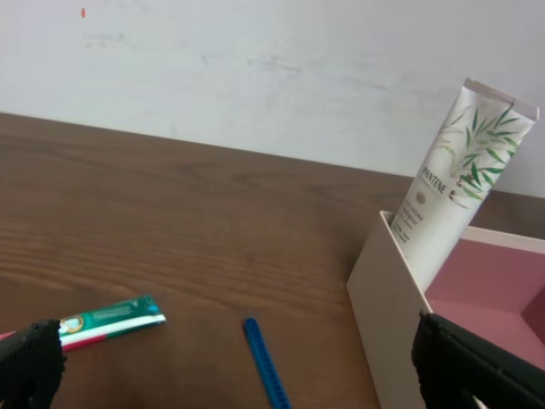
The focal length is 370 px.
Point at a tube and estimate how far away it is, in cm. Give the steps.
Pixel: (489, 120)
Endpoints: (402, 252), (505, 94)
Apparent span = √((505 - 402)² + (252 - 94)²) = 189 px
Actual span ≈ 12.6 cm
Depth = focal length × actual span / apparent span = 370 × 12.6 / 189 = 24.7 cm
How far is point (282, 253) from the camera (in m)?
0.40
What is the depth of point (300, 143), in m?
0.61
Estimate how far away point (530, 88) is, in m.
0.56
